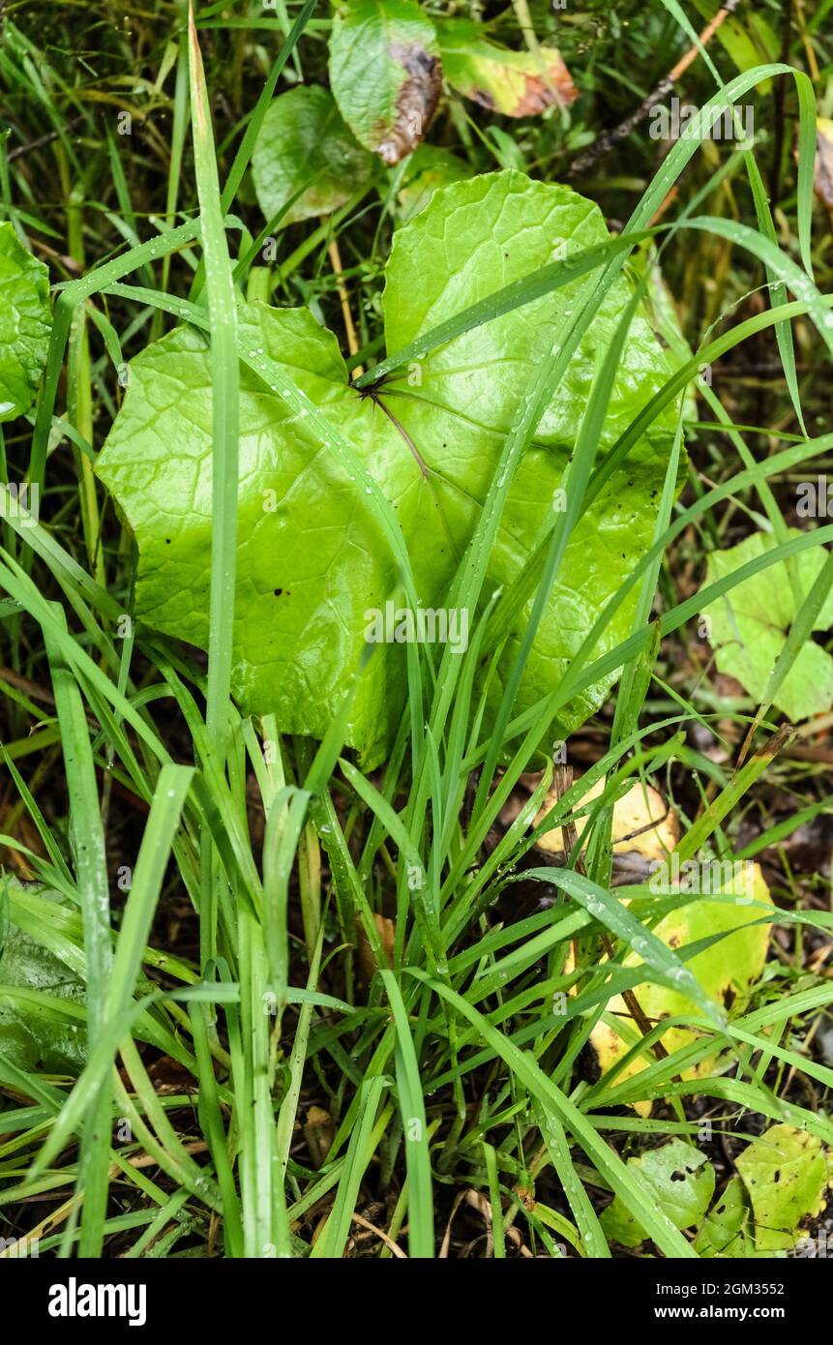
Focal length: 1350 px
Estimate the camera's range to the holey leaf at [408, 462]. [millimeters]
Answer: Around 384 millimetres
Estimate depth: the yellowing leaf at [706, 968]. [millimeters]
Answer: Around 421 millimetres
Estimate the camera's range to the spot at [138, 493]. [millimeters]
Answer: Around 369 millimetres
